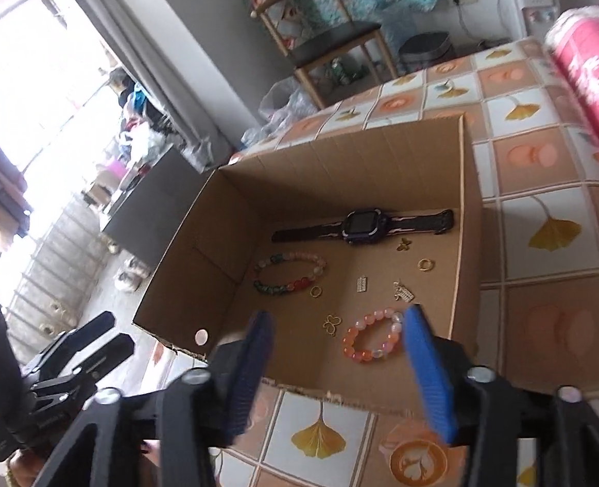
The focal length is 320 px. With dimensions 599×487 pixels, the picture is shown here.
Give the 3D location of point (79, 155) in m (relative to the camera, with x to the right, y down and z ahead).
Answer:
(-1.802, -0.680, 2.032)

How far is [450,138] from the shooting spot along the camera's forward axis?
0.806ft

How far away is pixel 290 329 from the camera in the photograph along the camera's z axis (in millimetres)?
339

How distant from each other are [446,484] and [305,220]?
0.349 m

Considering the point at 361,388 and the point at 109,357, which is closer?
the point at 109,357

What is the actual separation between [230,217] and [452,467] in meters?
0.364

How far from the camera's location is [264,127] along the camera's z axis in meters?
1.585

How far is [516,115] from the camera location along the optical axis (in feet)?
1.074

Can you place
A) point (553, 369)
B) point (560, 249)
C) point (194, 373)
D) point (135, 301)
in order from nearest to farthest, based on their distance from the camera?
point (194, 373), point (553, 369), point (560, 249), point (135, 301)

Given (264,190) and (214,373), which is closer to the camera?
(214,373)

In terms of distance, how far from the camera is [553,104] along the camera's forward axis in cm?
29.2

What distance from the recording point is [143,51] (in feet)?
4.362

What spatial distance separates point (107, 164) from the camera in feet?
5.327

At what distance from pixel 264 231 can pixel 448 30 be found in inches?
68.54

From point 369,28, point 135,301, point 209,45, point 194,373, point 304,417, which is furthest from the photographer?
point 135,301

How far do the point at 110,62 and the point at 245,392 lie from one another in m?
2.968

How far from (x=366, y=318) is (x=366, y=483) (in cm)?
15.6

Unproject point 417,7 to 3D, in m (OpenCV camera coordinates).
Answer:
(0.601, -1.283, 1.278)

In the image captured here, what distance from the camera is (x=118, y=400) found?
0.068 m

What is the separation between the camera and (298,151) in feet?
1.092

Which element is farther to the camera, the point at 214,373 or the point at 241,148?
the point at 241,148

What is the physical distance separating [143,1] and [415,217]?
5.659 feet

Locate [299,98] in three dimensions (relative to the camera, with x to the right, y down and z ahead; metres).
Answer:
(-0.013, -0.730, 1.488)
